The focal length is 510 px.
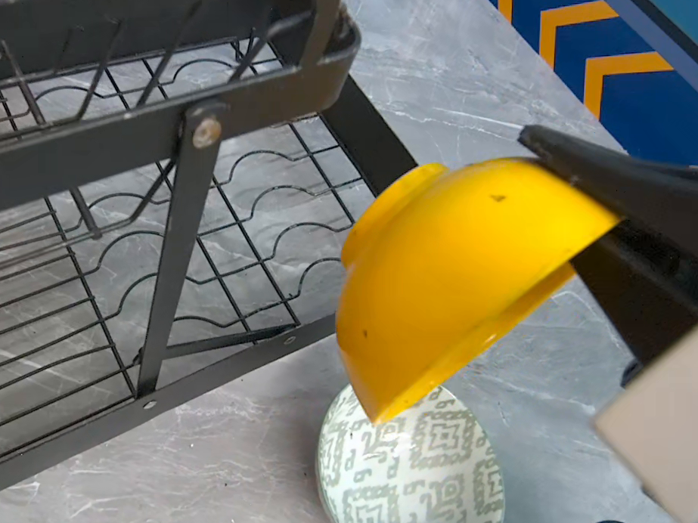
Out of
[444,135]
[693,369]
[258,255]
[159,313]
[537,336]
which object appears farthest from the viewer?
[444,135]

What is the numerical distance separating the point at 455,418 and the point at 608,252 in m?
0.21

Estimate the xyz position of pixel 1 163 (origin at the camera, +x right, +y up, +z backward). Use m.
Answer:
(-0.071, 0.020, -0.094)

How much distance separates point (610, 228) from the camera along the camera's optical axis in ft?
0.57

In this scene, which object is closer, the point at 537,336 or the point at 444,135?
the point at 537,336

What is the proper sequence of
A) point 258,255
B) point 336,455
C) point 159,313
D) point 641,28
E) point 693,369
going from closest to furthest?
point 693,369, point 159,313, point 336,455, point 258,255, point 641,28

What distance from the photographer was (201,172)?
5.29 inches

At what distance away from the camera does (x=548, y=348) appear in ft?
1.59

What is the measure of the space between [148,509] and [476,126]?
481 mm

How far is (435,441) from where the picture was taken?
1.200 ft

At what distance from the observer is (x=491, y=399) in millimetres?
436

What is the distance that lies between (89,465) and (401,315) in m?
0.23

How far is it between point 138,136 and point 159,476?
0.820 feet

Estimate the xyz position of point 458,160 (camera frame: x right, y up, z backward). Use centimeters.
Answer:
(9.9, 8.9, -56.2)

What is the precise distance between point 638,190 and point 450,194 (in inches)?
1.87

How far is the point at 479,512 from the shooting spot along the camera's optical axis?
334mm

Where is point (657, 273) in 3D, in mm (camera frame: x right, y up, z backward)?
(80, -5, -165)

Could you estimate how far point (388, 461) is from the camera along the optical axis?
1.193 ft

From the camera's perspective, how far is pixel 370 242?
19.6 centimetres

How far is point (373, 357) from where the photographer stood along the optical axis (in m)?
0.18

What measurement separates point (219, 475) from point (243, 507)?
0.082ft

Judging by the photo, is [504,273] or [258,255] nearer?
[504,273]

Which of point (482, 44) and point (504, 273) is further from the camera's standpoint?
point (482, 44)
